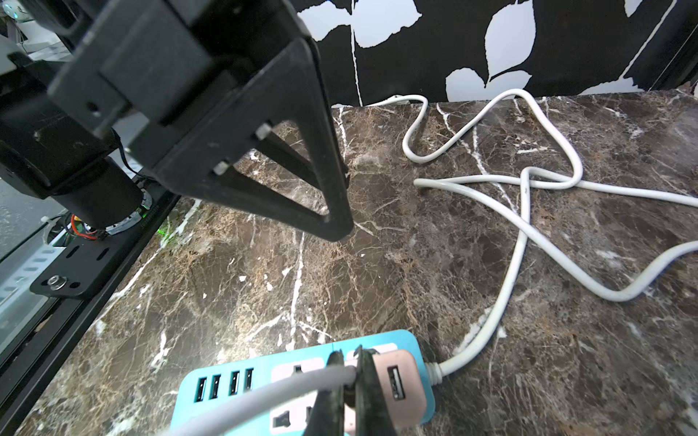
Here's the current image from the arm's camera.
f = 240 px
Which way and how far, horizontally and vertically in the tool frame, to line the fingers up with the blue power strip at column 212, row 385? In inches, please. Left by 3.4 inches and down by 2.7 inches.
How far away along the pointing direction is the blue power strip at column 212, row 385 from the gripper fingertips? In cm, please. Around 3.4 centimetres.
